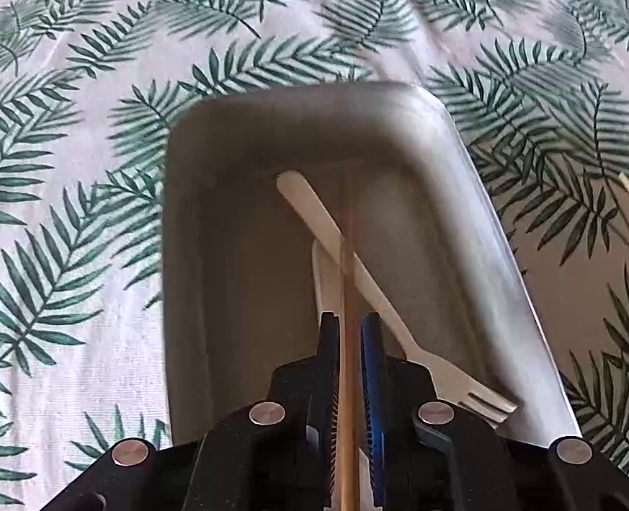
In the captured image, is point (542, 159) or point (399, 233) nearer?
point (399, 233)

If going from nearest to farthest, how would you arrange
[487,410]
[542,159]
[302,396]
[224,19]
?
[302,396]
[487,410]
[542,159]
[224,19]

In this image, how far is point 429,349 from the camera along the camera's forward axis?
0.599 ft

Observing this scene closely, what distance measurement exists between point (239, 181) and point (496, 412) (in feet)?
0.516

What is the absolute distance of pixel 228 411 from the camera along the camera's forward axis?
169 mm

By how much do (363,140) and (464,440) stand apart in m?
0.164

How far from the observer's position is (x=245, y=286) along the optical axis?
0.197m

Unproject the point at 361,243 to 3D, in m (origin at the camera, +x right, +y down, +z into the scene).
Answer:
(0.022, -0.005, 0.206)

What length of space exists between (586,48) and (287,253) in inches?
12.96

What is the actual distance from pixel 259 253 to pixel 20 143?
0.185 m

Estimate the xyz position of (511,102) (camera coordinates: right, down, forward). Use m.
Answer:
(0.132, -0.102, 0.264)

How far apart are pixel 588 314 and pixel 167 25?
0.349 metres

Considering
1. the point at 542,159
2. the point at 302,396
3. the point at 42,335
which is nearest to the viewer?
the point at 302,396

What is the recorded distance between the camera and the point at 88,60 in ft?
0.929

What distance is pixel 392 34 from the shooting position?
299 millimetres

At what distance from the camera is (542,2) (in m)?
0.347

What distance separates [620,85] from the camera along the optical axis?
286mm

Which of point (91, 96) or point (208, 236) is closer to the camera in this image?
point (208, 236)

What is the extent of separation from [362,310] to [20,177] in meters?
0.218

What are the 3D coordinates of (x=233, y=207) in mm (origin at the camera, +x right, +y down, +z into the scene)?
(-40, -23, 214)

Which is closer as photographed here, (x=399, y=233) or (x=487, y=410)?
(x=487, y=410)

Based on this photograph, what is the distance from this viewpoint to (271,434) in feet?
0.258

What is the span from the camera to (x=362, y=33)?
29.7cm
